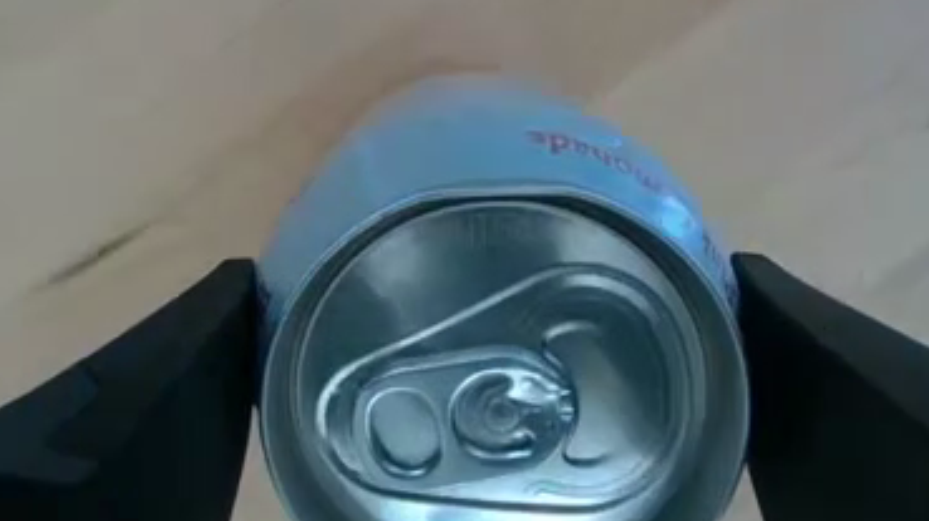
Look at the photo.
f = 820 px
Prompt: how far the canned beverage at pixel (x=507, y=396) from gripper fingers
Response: about 19 mm

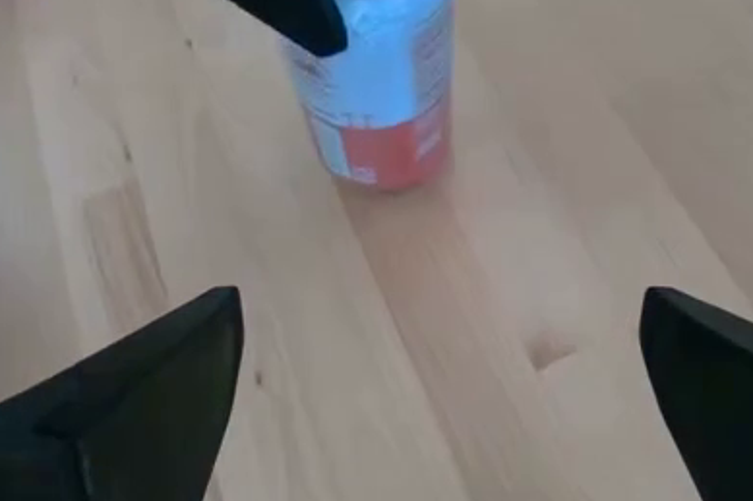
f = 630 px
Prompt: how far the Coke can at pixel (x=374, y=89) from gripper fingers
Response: about 133 mm

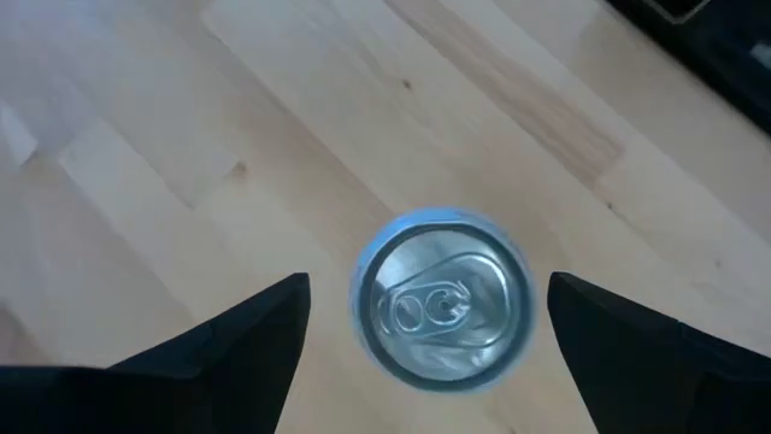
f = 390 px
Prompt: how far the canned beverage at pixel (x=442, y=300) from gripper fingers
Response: about 14 mm

